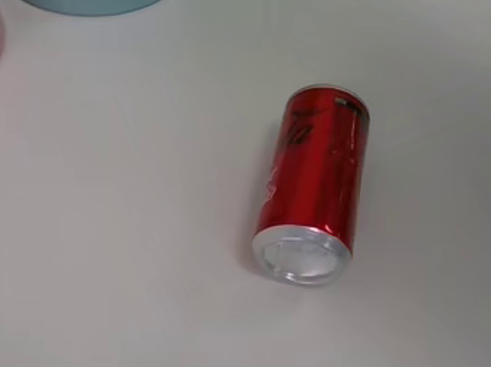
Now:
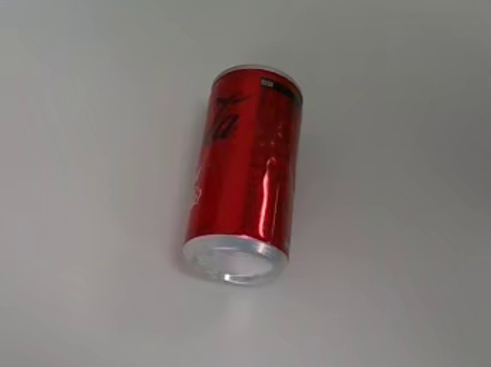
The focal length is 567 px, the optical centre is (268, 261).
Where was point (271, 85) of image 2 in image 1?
[344, 103]
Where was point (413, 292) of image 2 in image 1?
[465, 308]
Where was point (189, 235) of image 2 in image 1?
[260, 227]
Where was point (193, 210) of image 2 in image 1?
[265, 206]
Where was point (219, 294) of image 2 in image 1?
[280, 291]
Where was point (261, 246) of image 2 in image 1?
[328, 241]
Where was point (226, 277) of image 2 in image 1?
[289, 275]
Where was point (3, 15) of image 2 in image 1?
[99, 34]
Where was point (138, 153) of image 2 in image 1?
[212, 160]
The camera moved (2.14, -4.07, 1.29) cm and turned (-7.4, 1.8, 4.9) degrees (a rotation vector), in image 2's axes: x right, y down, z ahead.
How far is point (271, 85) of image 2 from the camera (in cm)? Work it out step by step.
Same point in image 1: (344, 103)
Lens distortion: small
Corrected for the turn = (344, 103) rotated by (7.4, -1.8, -4.9) degrees = (311, 16)
Parallax in y = 16 - 85 = -69 px
Pixels from centre = 16 - 261 = -245 px
Depth = (focal length * move down - pixels from centre * move ahead) / parallax = (567 * (-4.07) - (-245) * 1.29) / (-69) = (-2307.69 - (-316.05)) / (-69) = -1991.64 / (-69) = 28.9 cm
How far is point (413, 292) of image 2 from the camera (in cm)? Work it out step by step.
Same point in image 1: (465, 308)
Lens distortion: small
Corrected for the turn = (465, 308) rotated by (7.4, -1.8, -4.9) degrees = (445, 219)
Parallax in y = 219 - 292 = -73 px
Pixels from centre = 219 - 261 = -42 px
Depth = (focal length * move down - pixels from centre * move ahead) / parallax = (567 * (-4.07) - (-42) * 1.29) / (-73) = (-2307.69 - (-54.18)) / (-73) = -2253.51 / (-73) = 30.9 cm
